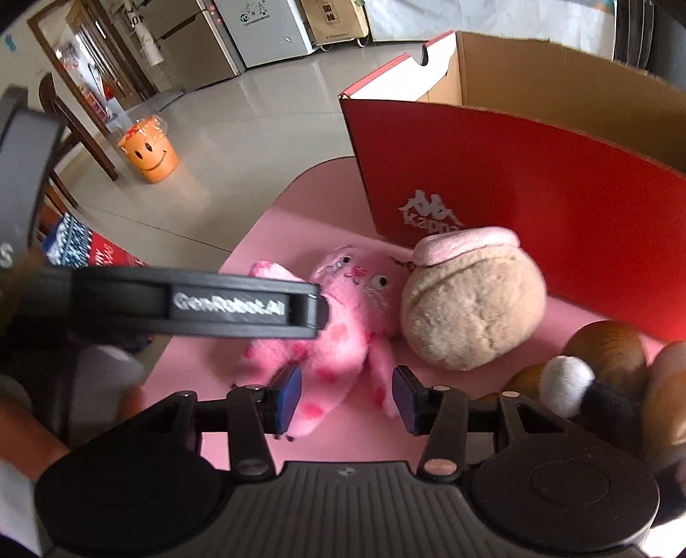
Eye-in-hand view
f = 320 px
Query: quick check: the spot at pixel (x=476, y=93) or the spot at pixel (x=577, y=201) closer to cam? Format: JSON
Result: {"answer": "spot at pixel (x=577, y=201)"}
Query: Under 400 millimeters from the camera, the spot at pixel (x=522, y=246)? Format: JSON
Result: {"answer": true}
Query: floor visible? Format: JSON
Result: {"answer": true}
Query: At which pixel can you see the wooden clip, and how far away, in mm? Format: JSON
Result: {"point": null, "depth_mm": null}
